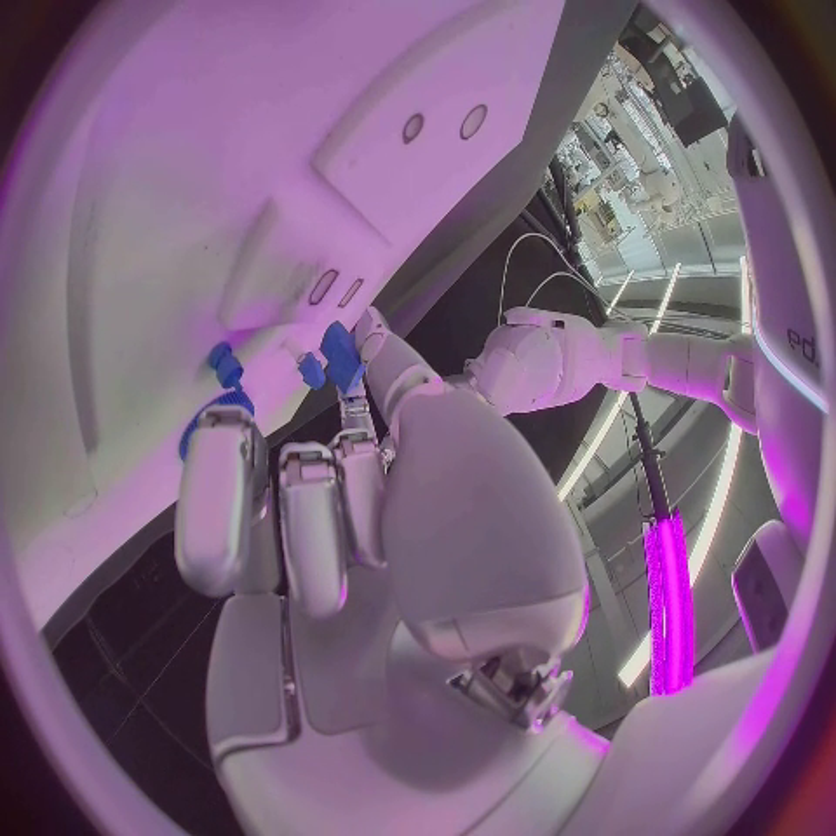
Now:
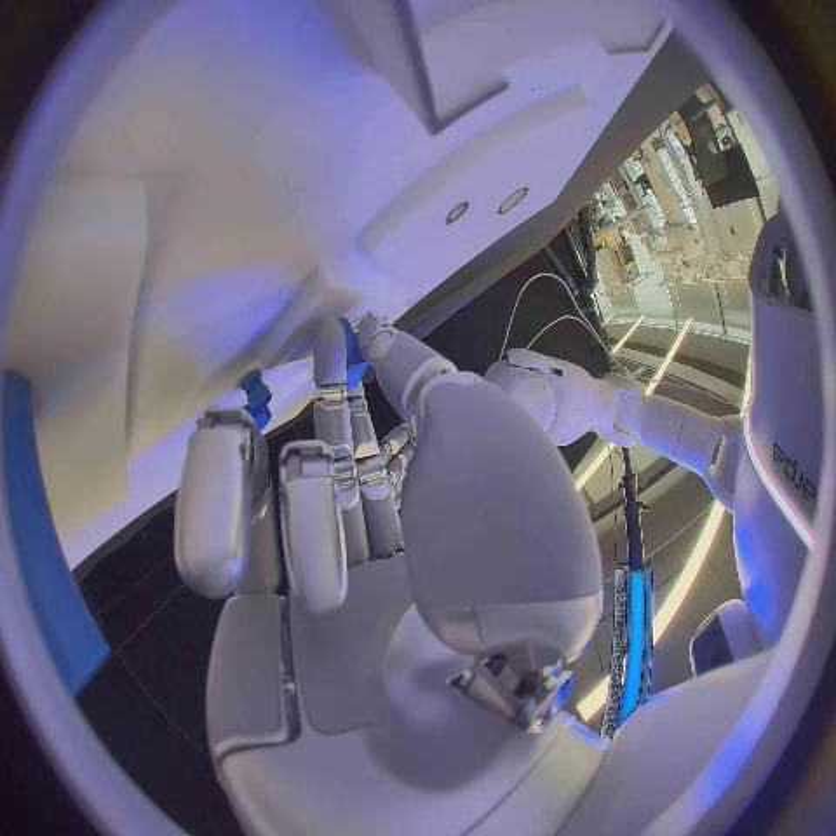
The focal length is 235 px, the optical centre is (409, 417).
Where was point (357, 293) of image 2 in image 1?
[322, 236]
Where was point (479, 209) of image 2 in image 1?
[438, 131]
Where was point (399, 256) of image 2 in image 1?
[360, 183]
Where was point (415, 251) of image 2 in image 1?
[377, 179]
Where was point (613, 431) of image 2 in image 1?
[622, 377]
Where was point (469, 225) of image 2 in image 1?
[432, 151]
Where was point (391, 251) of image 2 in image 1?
[348, 174]
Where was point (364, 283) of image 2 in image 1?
[328, 223]
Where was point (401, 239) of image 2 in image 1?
[357, 157]
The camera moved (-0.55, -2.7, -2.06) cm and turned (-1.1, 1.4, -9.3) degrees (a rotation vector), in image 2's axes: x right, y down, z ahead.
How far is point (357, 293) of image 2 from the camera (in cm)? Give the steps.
In image 1: (322, 236)
Lens distortion: too large to triangulate
Depth by eye ≈ 11.8 cm
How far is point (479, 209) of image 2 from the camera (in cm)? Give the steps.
In image 1: (438, 131)
Lens distortion: too large to triangulate
Depth by eye ≈ 10.4 cm
